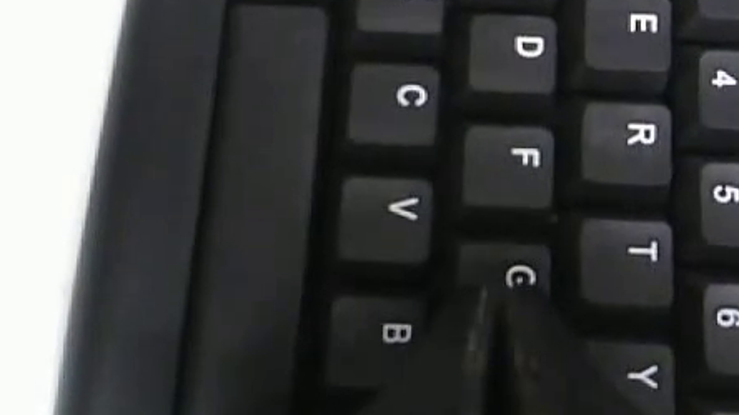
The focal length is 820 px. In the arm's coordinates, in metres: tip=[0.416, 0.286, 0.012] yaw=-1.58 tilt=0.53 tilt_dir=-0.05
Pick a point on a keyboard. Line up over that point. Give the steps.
Keyboard: pixel (611, 50)
Spot straight below the gripper: (495, 385)
Offset right in the image: about 0.019 m
Offset up in the image: about 0.054 m
Image right, in the arm's axes = (cos(yaw), sin(yaw)) = (cos(-1.58), sin(-1.58)) = (-0.009, -1.000)
Image up, in the arm's axes = (-sin(yaw), cos(yaw)) = (1.000, -0.009)
Move = offset right * image right + offset up * image up = 0.019 * (-0.009, -1.000) + 0.054 * (1.000, -0.009) = (0.054, -0.019) m
Goal = tip + move = (0.416, 0.286) + (0.054, -0.019) = (0.470, 0.267) m
Distance to move = sqrt(0.054^2 + (-0.019)^2) = 0.057 m
Lined up already (within 0.02 m)? 0.057 >= 0.02, so no
